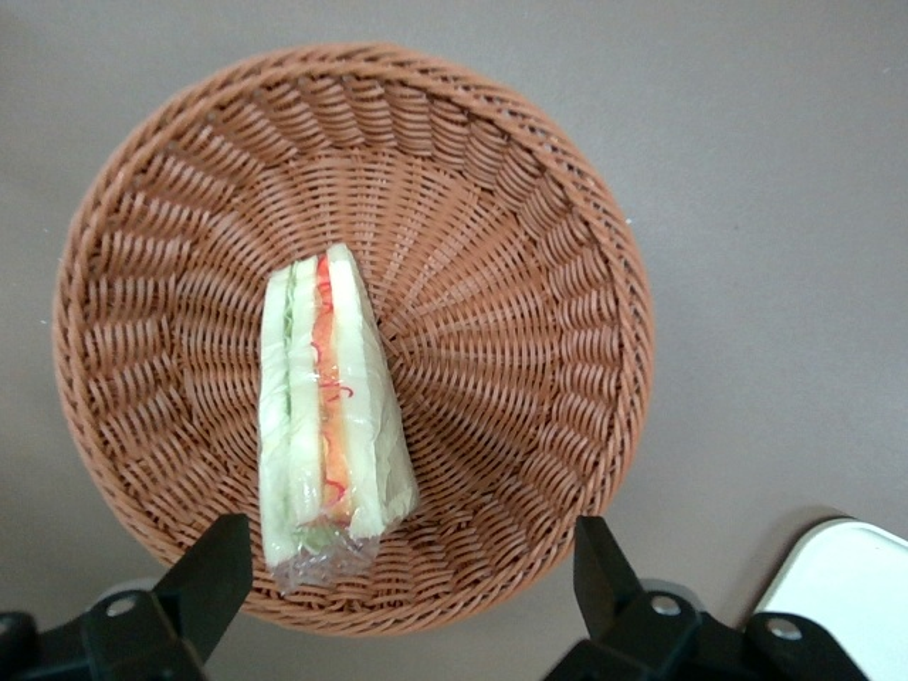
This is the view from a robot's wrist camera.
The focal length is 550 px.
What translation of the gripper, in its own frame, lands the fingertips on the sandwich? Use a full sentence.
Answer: Relative to the jaws and in their own frame, the sandwich is 41 millimetres to the left, 14 millimetres up and 69 millimetres forward.
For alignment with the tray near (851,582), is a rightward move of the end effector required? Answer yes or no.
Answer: yes
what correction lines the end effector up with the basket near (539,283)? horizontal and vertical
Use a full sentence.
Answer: To point right at the basket, I need to shift 58 millimetres to the right and 64 millimetres up.
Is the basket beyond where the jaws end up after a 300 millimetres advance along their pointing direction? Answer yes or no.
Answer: no
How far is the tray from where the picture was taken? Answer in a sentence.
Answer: The camera's distance to the tray comes out to 343 millimetres.
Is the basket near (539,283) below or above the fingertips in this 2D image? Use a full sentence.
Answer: In the 2D image, the basket near (539,283) is above the fingertips.
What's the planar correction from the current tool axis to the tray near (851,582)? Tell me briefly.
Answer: Go 260 millimetres to the right and 123 millimetres down.
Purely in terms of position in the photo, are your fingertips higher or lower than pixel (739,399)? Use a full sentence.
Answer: In the photo, the fingertips appear lower than pixel (739,399).
